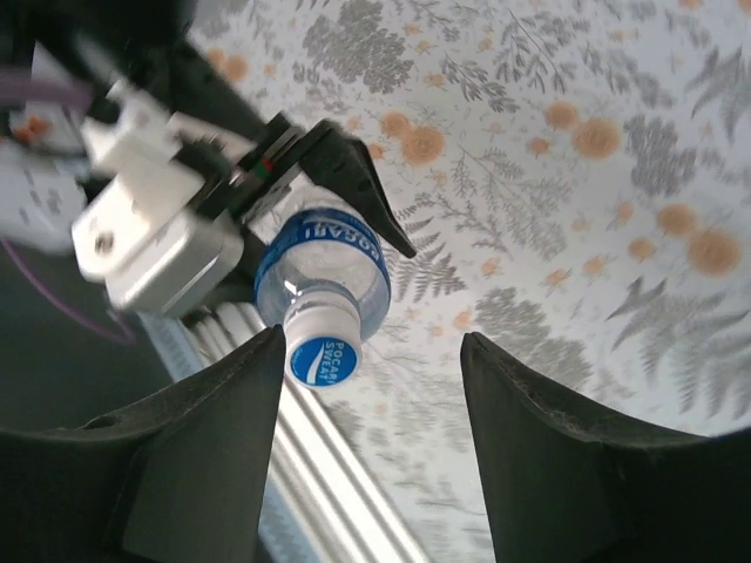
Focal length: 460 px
Query: In the direction the gripper is pointing, how far off is the blue-labelled bottle located at (322, 278), in inches? Number only.
Result: 1.8
Query: fingertips to the white cap located at (322, 321) under 0.7 inches? Return a boolean.
Result: False
Query: Left or right: which way must the jaws travel to line up with the blue label located at (322, 363)?
Result: left
Query: Exercise: find the lateral displacement from the fingertips to the blue-labelled bottle located at (322, 278). Answer in inches.
Result: left: 0.9
